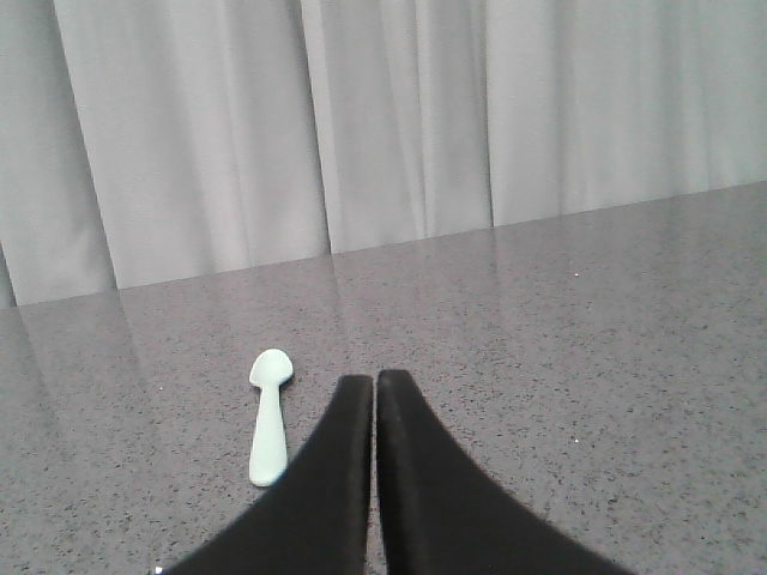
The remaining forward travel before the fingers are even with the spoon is 0.292 m.
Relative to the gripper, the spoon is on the left.
